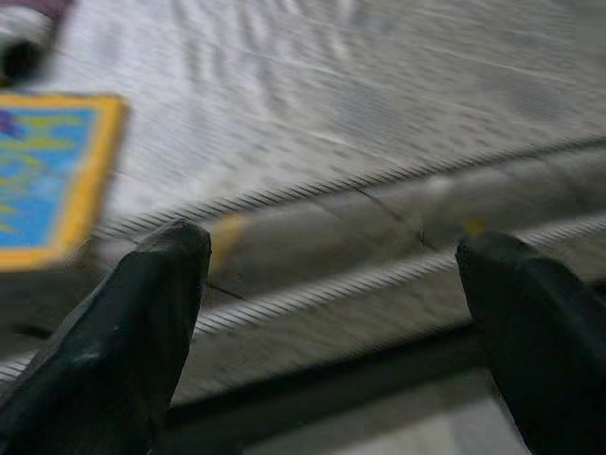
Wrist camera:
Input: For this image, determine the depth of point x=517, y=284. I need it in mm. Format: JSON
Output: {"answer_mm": 73}
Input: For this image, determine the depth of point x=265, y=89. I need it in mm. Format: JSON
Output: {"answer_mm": 325}
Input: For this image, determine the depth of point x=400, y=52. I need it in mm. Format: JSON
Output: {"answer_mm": 378}
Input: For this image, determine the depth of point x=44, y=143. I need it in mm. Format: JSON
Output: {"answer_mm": 251}
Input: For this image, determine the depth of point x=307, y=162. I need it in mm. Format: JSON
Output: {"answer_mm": 264}
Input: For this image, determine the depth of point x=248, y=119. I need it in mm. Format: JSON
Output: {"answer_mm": 295}
